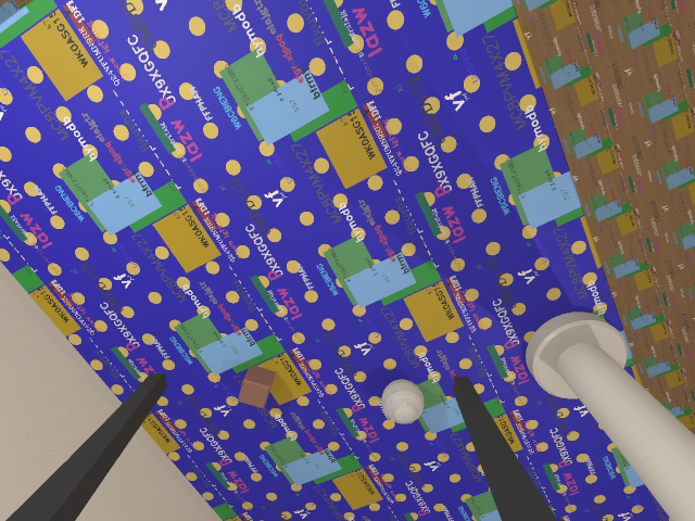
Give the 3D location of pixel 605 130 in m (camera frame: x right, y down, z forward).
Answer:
(0.744, -0.374, 1.112)

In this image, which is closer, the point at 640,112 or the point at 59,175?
the point at 59,175

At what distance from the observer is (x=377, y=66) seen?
313 mm

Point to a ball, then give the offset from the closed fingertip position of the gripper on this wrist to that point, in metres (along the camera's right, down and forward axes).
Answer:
(403,402), offset (0.066, 0.100, 0.255)

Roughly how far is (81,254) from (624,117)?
1.34 m

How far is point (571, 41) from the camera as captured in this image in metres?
1.04

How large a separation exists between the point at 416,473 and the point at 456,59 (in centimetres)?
43.7

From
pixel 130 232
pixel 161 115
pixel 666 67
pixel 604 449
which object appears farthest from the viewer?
pixel 666 67

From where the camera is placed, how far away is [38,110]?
1.085 ft

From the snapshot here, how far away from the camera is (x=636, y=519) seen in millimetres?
468

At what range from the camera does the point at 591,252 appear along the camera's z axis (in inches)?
14.14

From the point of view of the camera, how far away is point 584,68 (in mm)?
1061

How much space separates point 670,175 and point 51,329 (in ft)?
5.40

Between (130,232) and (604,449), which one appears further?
(604,449)

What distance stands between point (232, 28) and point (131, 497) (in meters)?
0.87

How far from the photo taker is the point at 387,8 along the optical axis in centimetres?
29.9

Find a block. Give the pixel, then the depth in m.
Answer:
(256,386), 0.385 m

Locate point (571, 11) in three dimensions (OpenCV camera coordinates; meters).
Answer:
(0.592, -0.658, 1.018)

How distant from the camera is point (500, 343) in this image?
1.290 feet
